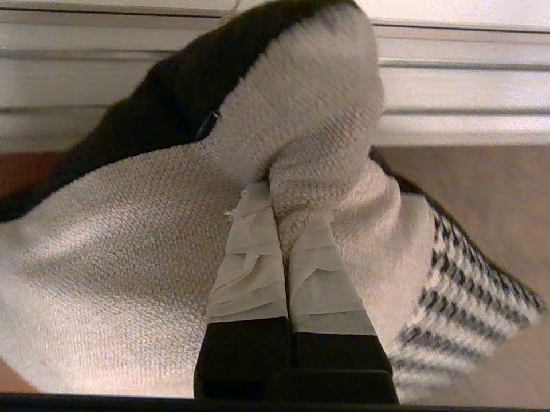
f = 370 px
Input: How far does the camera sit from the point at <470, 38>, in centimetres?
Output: Roughly 43 centimetres.
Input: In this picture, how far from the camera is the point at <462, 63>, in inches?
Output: Roughly 17 inches.
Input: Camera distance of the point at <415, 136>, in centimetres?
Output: Roughly 44 centimetres.
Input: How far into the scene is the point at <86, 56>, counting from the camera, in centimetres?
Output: Roughly 32 centimetres.
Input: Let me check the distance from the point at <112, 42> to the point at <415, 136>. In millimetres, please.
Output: Roughly 332 millimetres.
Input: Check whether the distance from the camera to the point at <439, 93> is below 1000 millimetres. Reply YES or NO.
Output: YES.
